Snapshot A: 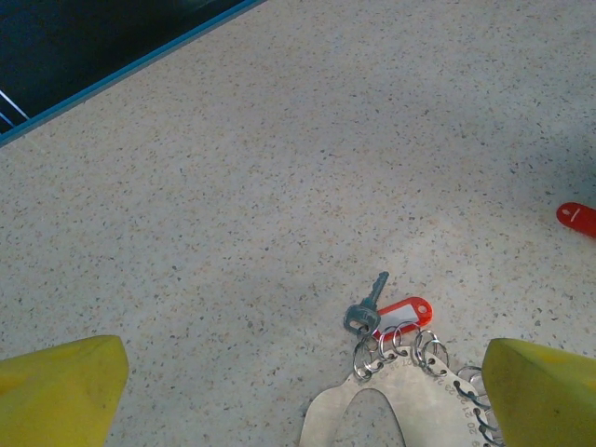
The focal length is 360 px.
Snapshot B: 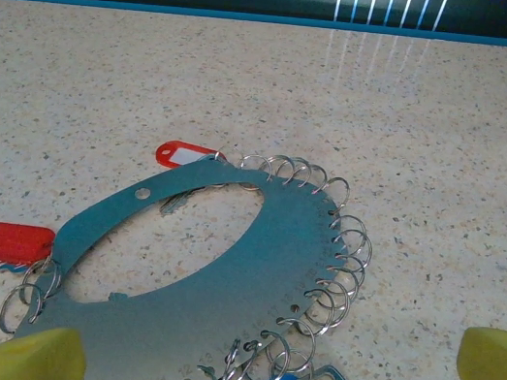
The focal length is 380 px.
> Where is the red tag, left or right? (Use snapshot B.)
Left
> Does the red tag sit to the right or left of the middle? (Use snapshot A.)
Right
